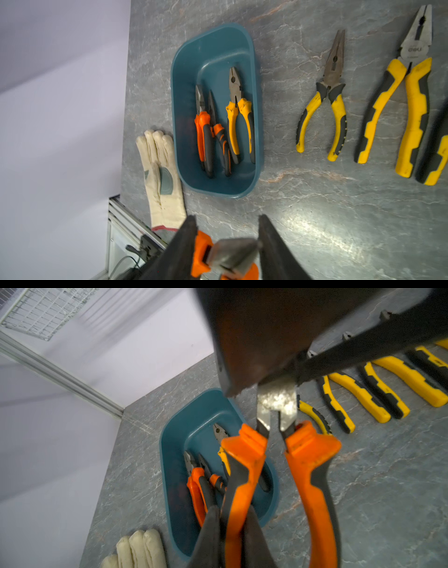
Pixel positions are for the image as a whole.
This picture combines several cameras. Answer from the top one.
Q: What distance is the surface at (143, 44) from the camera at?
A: about 43.5 cm
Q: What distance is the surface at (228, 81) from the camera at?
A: about 29.9 cm
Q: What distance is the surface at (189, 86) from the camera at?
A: about 32.1 cm
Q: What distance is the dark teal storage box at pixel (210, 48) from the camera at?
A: about 28.5 cm
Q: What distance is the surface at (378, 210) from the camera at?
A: about 20.5 cm
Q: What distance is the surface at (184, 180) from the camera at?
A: about 28.7 cm
